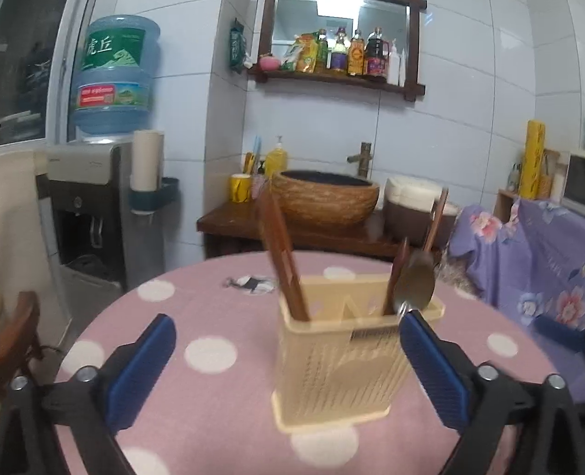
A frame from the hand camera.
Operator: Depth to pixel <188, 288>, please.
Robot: 49.2cm
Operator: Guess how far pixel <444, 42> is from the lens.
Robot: 94.6cm
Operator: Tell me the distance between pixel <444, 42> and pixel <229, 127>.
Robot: 108.2cm
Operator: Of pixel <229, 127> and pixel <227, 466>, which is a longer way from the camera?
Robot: pixel <229, 127>
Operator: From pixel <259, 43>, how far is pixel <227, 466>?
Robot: 138.0cm
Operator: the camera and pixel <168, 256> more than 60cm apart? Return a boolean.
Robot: true
